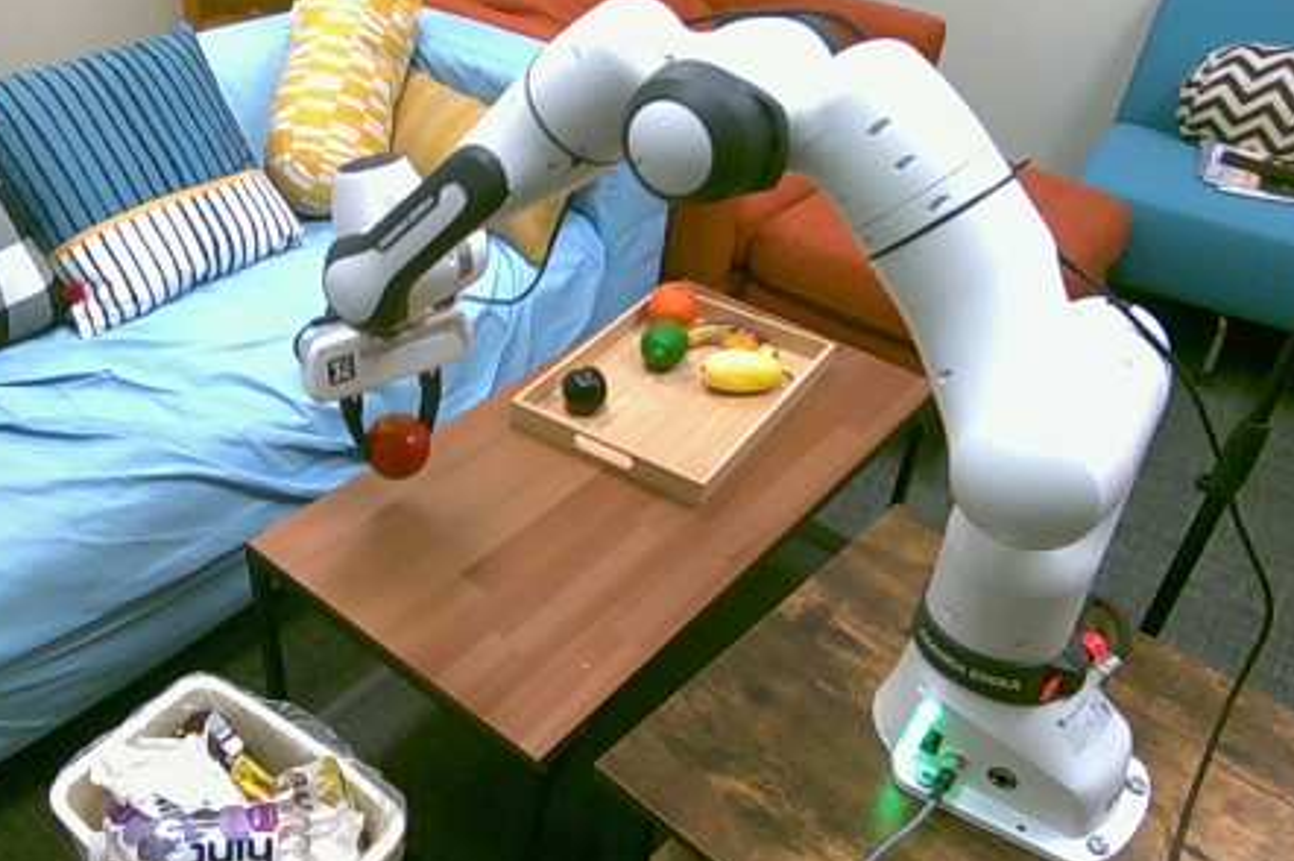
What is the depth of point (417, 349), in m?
1.31
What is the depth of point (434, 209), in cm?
101.7
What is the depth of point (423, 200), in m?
1.02
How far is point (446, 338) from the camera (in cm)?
132.5
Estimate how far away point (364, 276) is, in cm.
108.7
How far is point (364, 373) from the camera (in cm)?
129.2
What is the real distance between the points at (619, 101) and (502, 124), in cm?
11.1
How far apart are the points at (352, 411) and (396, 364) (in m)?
0.07
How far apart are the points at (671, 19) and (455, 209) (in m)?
0.24
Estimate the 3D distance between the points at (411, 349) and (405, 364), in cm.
1.8
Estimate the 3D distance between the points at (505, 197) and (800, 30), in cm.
27.3
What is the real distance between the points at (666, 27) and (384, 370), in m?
0.55
